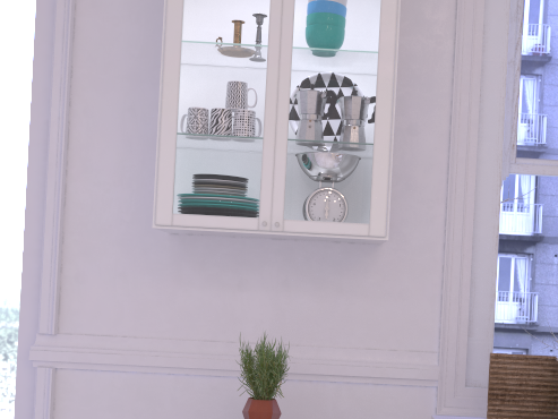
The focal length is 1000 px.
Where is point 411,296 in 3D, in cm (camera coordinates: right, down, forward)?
(51, 34, 386)

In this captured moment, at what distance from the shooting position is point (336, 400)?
3.84 metres

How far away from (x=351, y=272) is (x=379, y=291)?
0.13m

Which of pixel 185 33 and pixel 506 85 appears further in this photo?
pixel 506 85

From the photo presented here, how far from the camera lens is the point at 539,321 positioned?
712 centimetres

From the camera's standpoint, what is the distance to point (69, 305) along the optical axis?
3.91 meters

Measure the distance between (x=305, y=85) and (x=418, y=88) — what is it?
1.94ft

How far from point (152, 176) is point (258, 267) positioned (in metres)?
0.54

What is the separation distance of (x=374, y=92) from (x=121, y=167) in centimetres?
105

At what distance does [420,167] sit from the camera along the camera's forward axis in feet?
12.8

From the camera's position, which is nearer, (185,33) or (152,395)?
(185,33)

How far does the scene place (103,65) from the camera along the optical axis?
397 cm

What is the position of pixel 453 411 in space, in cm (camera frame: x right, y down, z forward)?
(67, 78, 381)

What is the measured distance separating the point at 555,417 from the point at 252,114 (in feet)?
4.97

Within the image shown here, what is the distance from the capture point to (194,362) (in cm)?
385

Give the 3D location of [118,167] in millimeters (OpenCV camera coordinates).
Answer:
(-616, -161, 3937)

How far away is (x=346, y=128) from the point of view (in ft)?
11.5

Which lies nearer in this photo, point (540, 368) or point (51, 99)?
point (540, 368)

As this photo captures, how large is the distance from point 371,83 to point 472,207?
70 cm

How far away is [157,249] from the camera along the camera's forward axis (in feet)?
12.8

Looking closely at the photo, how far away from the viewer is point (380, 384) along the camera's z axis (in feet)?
12.6
